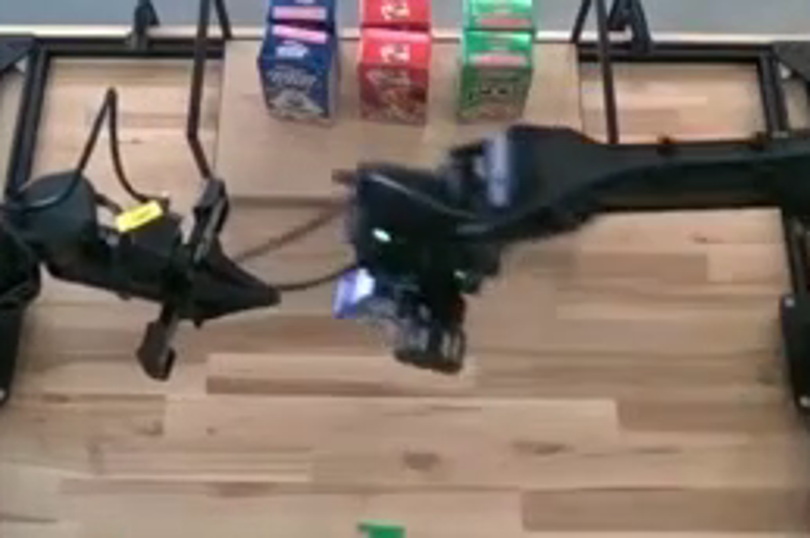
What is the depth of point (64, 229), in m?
0.801
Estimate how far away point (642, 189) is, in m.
0.669
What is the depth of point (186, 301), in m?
0.859
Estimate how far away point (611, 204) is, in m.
0.683
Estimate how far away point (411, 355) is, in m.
0.793
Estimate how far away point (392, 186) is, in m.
0.704
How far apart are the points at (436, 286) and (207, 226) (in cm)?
22.8
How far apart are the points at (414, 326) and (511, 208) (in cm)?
17.4
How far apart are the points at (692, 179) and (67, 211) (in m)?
0.485
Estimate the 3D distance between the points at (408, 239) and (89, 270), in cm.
31.2
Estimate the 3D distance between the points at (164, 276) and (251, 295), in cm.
7.7
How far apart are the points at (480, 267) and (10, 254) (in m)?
0.410
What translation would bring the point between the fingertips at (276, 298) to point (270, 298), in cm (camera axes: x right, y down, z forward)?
-0.5, -0.1, -0.6
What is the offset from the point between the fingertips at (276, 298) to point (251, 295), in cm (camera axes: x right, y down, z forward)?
-2.1, -0.4, -0.8
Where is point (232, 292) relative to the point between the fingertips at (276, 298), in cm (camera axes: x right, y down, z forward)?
-3.7, -0.6, -1.0
